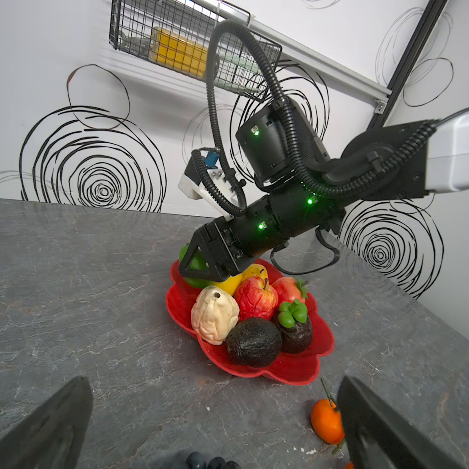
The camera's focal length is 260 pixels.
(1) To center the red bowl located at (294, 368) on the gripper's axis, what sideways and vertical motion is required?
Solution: Right 10.4 cm, down 20.1 cm.
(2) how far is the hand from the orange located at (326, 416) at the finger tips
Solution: Roughly 27.3 cm.
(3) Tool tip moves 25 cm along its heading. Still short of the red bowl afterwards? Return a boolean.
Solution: False
